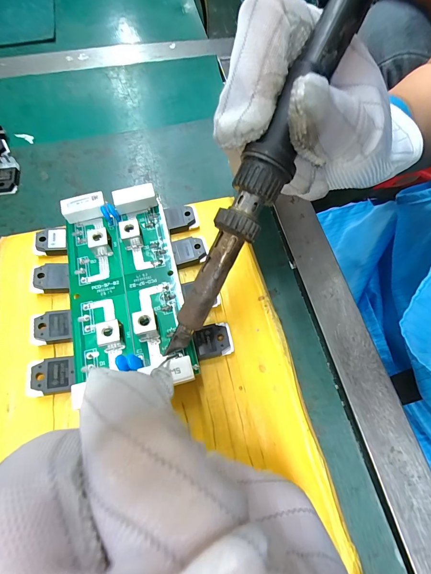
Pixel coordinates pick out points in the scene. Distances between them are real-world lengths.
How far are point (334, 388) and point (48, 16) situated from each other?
397 mm

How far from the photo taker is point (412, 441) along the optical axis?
136 millimetres

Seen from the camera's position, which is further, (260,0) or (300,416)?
(300,416)

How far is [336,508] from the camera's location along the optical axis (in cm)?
11.9

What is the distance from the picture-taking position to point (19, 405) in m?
0.13

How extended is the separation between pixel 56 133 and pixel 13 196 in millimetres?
63

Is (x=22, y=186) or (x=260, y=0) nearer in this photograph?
(x=260, y=0)

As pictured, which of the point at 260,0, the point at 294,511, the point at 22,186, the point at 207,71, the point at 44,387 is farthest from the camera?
the point at 207,71

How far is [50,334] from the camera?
0.14 metres

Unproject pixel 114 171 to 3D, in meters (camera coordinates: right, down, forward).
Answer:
(-0.071, -0.081, 0.208)

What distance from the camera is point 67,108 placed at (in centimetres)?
23.3

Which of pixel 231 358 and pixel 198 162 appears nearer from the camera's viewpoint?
pixel 231 358

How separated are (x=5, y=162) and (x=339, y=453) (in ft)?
0.88

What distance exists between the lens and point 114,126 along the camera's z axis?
22.5 centimetres

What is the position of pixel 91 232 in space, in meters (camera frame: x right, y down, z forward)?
(-0.063, -0.028, 0.149)

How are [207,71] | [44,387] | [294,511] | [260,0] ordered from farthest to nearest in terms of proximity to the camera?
[207,71] → [44,387] → [260,0] → [294,511]

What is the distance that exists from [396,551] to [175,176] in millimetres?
232

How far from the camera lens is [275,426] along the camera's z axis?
0.13 meters

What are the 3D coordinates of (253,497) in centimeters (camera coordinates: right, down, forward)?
(1.0, 5.6, 7.9)

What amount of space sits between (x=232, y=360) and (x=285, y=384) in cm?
2.7

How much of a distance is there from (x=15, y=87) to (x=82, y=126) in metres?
0.07

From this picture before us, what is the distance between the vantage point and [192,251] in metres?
0.16

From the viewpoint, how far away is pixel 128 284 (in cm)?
14.8
